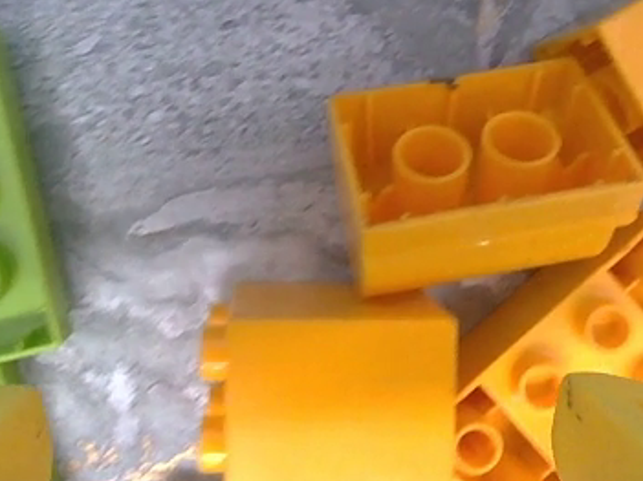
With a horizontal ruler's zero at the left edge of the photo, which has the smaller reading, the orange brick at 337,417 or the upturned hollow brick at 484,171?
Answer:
the orange brick
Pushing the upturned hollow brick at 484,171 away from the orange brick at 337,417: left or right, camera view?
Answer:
right
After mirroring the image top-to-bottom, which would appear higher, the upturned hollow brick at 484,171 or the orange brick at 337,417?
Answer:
the orange brick
